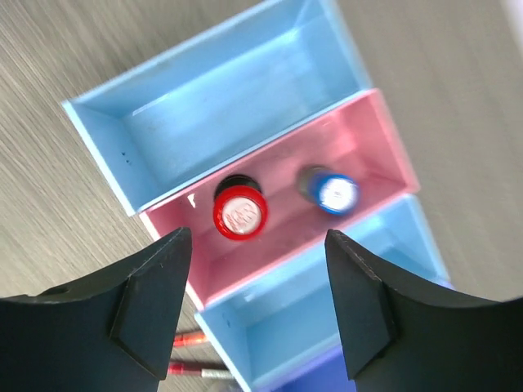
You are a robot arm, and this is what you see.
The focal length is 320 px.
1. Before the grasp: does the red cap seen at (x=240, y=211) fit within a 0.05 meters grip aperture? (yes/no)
yes
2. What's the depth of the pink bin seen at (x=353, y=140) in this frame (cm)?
27.3 centimeters
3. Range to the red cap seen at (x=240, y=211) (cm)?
19.6 centimeters
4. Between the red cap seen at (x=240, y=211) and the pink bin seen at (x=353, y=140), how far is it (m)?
0.132 meters
